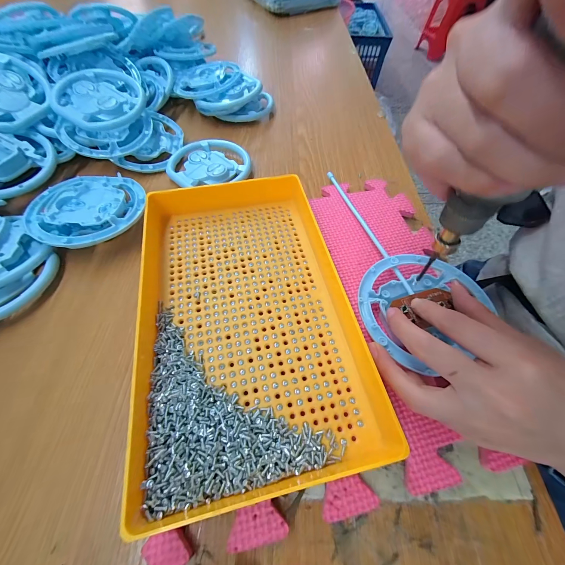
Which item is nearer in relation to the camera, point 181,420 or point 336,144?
point 181,420

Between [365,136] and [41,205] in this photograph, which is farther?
[365,136]

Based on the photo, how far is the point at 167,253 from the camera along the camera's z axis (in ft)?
0.769

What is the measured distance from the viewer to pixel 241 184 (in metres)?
0.248

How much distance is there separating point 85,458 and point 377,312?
24.2 cm

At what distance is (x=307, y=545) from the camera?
0.148 metres

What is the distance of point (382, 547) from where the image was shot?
148 millimetres

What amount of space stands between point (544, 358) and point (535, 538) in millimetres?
121

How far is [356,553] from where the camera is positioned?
0.480 ft

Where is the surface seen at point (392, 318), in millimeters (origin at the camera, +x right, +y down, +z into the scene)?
(79, 26, 180)

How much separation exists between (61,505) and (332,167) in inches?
16.08

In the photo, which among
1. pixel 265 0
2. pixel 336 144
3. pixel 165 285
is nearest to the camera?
pixel 165 285

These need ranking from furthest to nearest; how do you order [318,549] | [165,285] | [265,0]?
[265,0], [165,285], [318,549]

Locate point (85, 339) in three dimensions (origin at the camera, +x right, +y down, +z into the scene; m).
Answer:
(-0.164, 0.048, 0.208)

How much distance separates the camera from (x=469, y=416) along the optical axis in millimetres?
142

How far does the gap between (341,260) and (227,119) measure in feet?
0.984

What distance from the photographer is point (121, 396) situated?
19.1cm

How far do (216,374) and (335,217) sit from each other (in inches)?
7.86

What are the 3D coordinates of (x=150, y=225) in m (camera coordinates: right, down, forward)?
(-0.128, -0.055, 0.242)

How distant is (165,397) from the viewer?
0.159 meters

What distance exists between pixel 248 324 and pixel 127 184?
0.720 ft

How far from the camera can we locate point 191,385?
0.169 metres

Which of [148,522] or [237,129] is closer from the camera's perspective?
[148,522]
